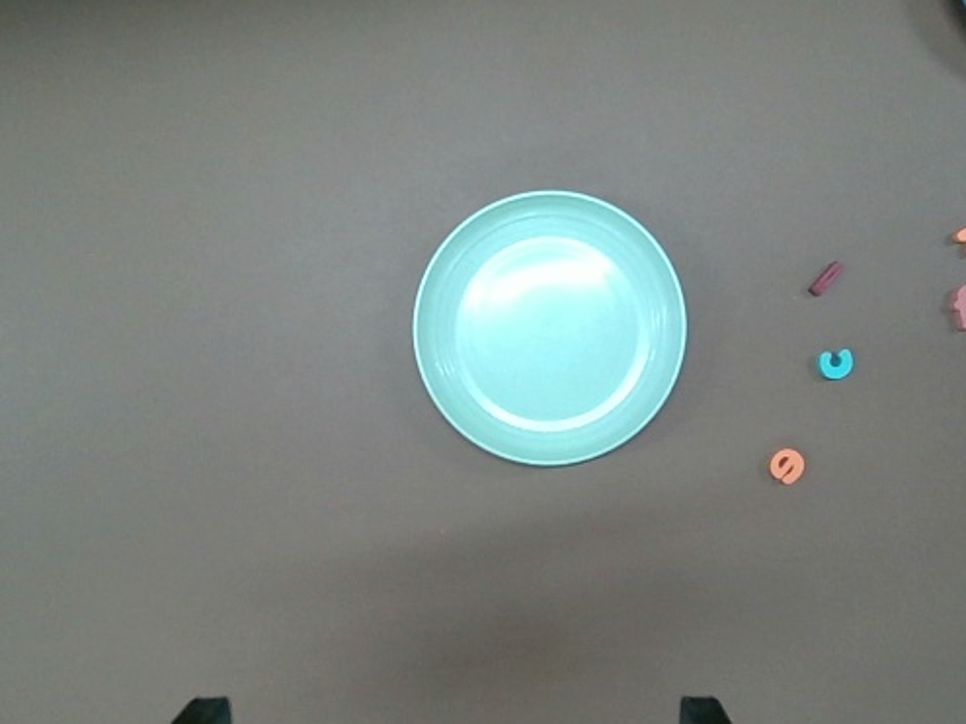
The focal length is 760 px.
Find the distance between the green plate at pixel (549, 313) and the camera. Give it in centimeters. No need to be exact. 56 centimeters.
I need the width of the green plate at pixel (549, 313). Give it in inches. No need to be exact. 8 inches.
